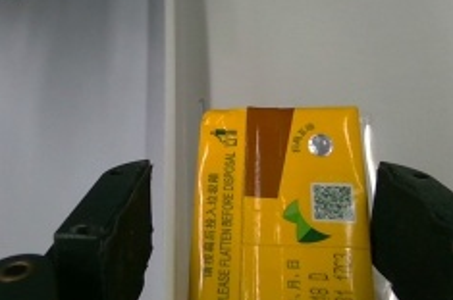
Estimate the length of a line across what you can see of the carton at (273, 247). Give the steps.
Actual size ≈ 3.8 cm
Edges: (193, 247), (371, 247)
Apparent size = 371 − 193 = 178 px
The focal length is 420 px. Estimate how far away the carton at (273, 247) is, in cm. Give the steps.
Depth = focal length × actual size ÷ apparent size = 420 × 3.8 ÷ 178 = 9.0 cm
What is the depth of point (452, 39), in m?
0.245
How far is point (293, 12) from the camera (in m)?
0.257
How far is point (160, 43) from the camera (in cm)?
25.4
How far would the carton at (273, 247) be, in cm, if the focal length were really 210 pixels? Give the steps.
Depth = focal length × actual size ÷ apparent size = 210 × 3.8 ÷ 178 = 4.5 cm
